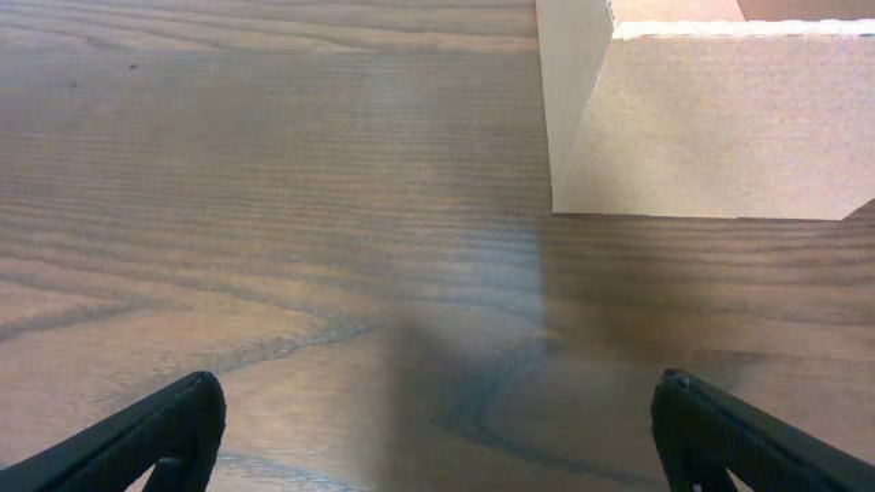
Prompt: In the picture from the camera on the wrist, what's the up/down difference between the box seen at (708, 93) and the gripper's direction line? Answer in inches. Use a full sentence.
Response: According to the wrist camera, the box sits relative to the claw's center line at 2.2 inches up.

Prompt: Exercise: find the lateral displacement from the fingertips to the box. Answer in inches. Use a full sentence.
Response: To be in line with the box, the fingertips should slide 3.6 inches right.

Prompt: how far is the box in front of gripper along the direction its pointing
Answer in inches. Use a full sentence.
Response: To be level with the box, the gripper must still advance 3.3 inches.

